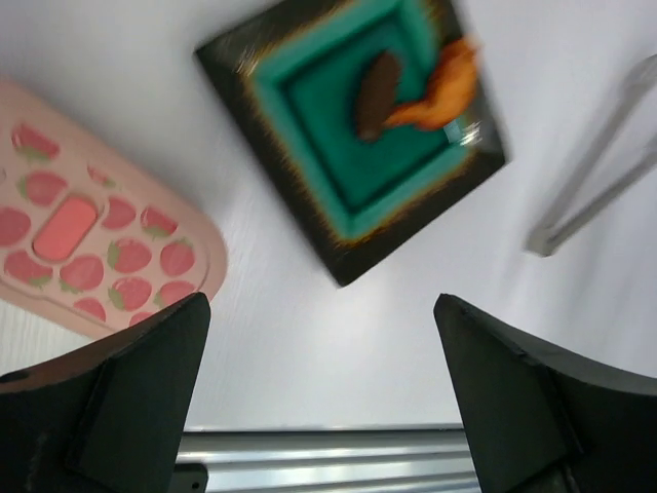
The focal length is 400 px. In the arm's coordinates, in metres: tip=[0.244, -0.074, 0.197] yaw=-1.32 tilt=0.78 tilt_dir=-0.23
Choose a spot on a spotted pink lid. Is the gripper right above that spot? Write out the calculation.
Spotted pink lid: at (104, 247)
Spot straight below the gripper: (227, 231)
Offset right in the picture ~ -0.083 m
Offset up in the picture ~ 0.002 m
Picture right, in the arm's axes = (cos(yaw), sin(yaw)) = (cos(-1.32), sin(-1.32)) = (0.248, -0.969)
Picture up, in the arm's axes = (-sin(yaw), cos(yaw)) = (0.969, 0.248)
Move = offset right * picture right + offset up * picture up = -0.083 * (0.248, -0.969) + 0.002 * (0.969, 0.248) = (-0.019, 0.081) m
New position = tip + move = (0.244, -0.074) + (-0.019, 0.081) = (0.225, 0.007) m
Distance to move = sqrt((-0.019)**2 + 0.081**2) = 0.083 m
Lined up (within 0.02 m)? 0.083 >= 0.02, so no
